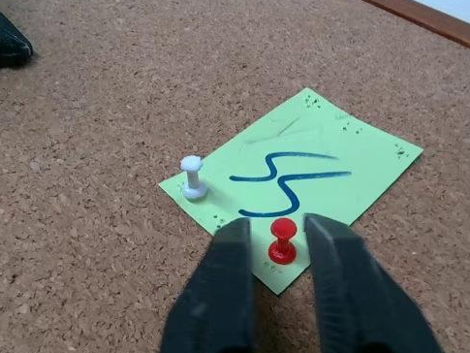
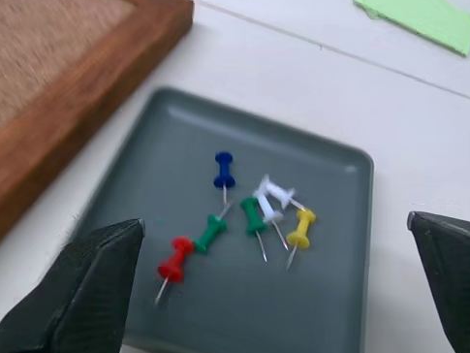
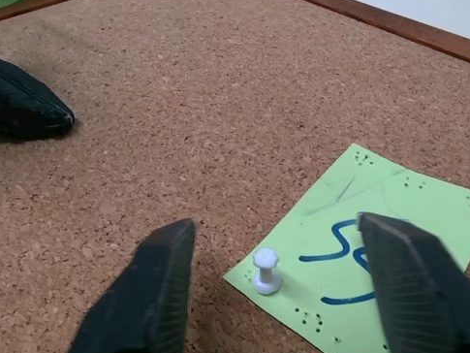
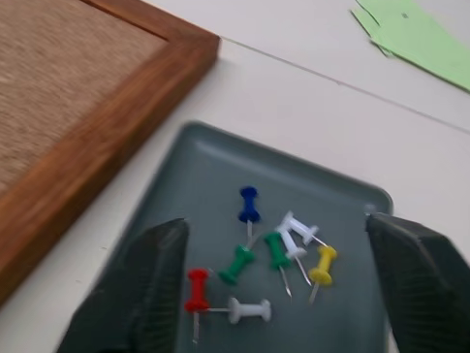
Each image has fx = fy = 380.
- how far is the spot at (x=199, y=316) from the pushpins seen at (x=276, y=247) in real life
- ~3.8 centimetres
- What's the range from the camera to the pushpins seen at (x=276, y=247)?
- ~14.0 centimetres
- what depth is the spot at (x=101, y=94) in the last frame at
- ~15.2 centimetres
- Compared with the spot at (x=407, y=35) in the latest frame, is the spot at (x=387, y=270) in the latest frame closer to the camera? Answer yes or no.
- Yes
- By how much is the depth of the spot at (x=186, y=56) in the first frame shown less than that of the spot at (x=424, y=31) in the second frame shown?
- 6.4 centimetres
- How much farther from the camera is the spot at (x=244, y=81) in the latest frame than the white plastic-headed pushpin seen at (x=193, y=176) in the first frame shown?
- 8.1 centimetres
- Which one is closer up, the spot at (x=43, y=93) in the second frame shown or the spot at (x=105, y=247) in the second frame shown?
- The spot at (x=105, y=247) in the second frame shown
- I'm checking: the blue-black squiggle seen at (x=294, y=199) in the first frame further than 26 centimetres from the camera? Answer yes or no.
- No
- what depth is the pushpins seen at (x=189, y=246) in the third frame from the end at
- ~12.6 centimetres
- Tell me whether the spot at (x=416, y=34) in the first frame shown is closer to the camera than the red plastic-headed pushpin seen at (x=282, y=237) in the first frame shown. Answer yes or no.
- No
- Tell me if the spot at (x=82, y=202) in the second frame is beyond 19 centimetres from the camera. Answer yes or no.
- No
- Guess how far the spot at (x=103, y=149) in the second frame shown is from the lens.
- ~13.8 centimetres
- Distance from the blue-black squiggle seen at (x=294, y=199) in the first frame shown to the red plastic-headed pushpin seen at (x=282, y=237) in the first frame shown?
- ~2.4 centimetres
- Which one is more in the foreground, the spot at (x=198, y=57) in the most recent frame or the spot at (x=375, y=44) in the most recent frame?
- The spot at (x=198, y=57) in the most recent frame
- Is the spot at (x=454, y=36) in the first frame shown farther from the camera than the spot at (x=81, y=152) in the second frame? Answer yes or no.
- Yes
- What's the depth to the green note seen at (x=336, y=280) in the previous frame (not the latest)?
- ~10.5 centimetres
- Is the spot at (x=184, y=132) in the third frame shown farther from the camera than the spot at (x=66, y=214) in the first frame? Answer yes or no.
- Yes
